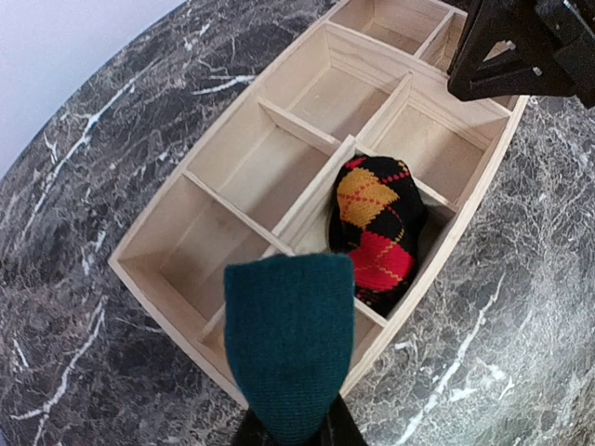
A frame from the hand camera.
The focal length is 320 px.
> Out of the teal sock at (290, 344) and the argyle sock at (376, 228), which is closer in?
The teal sock
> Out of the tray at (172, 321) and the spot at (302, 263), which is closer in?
The spot at (302, 263)
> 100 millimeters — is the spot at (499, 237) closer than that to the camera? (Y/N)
N
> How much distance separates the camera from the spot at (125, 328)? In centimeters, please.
22.6 centimeters
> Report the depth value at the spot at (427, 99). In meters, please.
0.206 meters
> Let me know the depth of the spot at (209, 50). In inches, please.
11.5 inches
